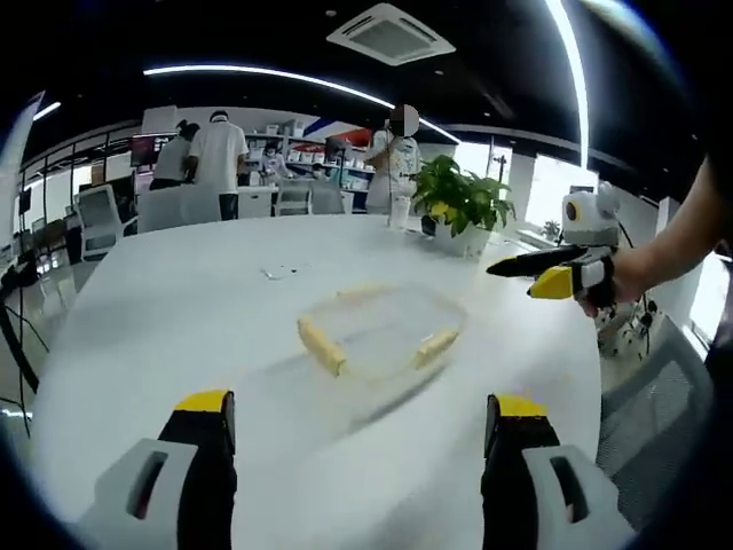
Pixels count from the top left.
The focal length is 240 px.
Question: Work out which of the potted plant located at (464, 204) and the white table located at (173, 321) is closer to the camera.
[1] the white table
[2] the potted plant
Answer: 1

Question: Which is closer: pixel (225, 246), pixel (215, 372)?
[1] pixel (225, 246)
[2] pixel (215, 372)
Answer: 2

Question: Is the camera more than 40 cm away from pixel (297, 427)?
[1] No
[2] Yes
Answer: 1

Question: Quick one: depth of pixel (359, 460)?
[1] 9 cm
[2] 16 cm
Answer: 2

